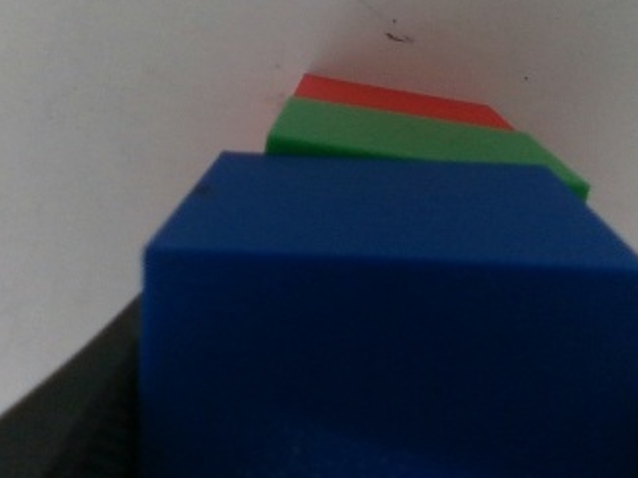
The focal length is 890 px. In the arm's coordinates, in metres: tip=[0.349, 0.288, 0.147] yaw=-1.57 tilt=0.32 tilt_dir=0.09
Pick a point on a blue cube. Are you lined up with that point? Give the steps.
Blue cube: pixel (399, 301)
Spot straight below the gripper: (371, 367)
Gap right in the picture ≈ 0.003 m
Gap up in the picture ≈ 0.016 m
Picture right, in the arm's axes = (cos(yaw), sin(yaw)) = (cos(-1.57), sin(-1.57)) = (0.001, -1.000)
Picture up, in the arm's axes = (-sin(yaw), cos(yaw)) = (1.000, 0.001)
Move = gap right × picture right + gap up × picture up = 0.003 × (0.001, -1.000) + 0.016 × (1.000, 0.001) = (0.016, -0.003) m
Goal = tip + move = (0.349, 0.288) + (0.016, -0.003) = (0.365, 0.285) m
Length of the move = √(0.016² + (-0.003)²) = 0.016 m
Lined up (within 0.02 m)? 0.016 < 0.02, so yes
